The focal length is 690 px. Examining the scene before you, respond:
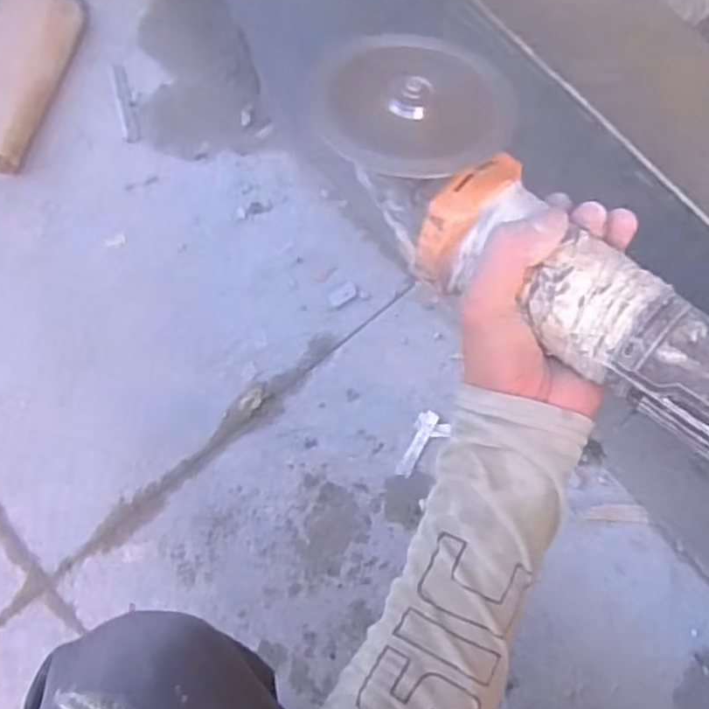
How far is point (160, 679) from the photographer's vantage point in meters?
0.329

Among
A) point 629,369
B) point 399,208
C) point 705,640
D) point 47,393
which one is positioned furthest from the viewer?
point 47,393

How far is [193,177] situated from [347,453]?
0.396m

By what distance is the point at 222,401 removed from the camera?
31.89 inches

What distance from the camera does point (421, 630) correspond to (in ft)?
1.126

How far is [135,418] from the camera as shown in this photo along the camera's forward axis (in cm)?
80.9

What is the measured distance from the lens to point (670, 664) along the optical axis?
657 mm

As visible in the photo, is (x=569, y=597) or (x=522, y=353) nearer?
(x=522, y=353)

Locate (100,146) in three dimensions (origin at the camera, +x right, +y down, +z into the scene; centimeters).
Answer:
(-30.3, -23.8, 94.1)

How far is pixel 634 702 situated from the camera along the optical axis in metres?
0.647

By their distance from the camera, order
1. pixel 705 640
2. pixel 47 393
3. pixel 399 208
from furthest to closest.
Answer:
pixel 47 393 > pixel 705 640 > pixel 399 208

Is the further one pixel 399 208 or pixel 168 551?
pixel 168 551

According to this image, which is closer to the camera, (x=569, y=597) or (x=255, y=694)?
(x=255, y=694)

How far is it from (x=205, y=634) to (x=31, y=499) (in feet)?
1.677

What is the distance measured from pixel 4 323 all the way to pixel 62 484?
20.9cm

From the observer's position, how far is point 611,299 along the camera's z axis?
340 mm

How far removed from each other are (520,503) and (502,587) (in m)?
0.047

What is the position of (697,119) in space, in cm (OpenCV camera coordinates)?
(20.9, -13.8, 43.8)

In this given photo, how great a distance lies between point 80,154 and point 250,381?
359mm

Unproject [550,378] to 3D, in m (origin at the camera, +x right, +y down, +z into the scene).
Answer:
(0.106, 0.015, 0.367)

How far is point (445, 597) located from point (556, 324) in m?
0.153

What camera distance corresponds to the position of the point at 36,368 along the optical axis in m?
0.843

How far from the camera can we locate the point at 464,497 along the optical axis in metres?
0.361
